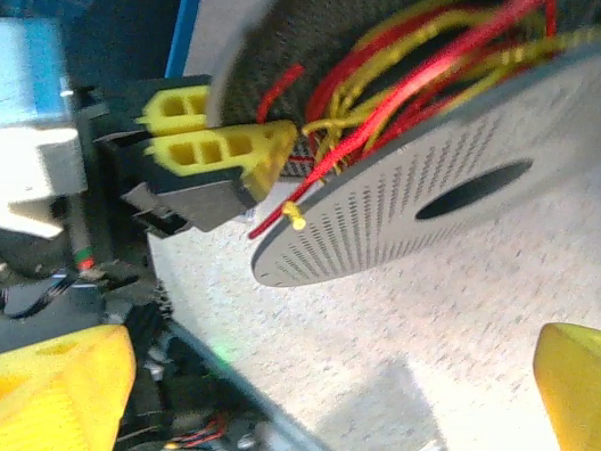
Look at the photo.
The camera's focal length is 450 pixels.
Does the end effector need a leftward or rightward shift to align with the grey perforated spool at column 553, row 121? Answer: right
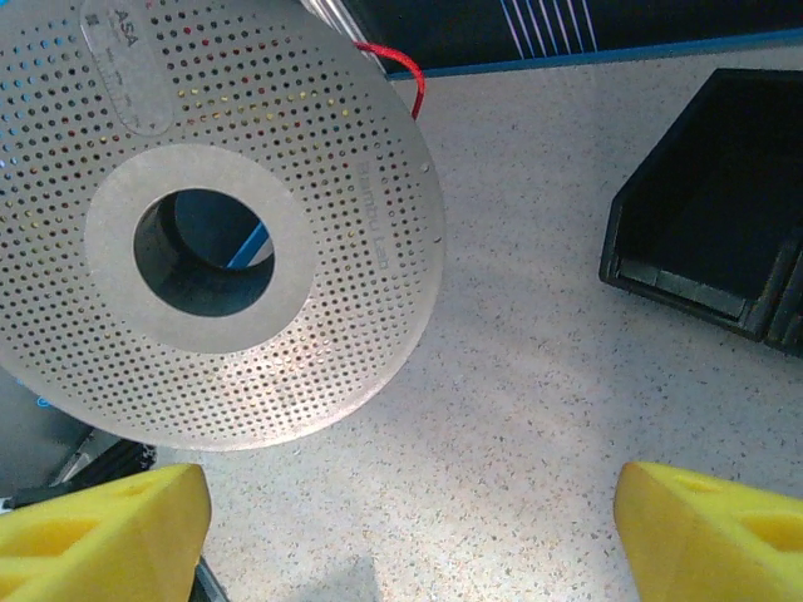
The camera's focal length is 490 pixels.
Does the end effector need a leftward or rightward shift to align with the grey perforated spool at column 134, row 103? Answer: left
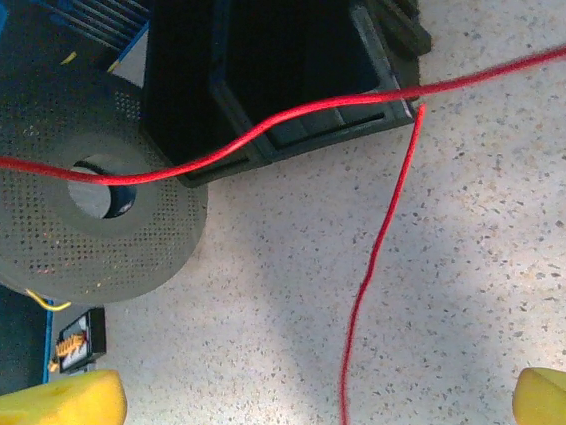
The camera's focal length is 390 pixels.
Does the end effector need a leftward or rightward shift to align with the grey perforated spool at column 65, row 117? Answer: left
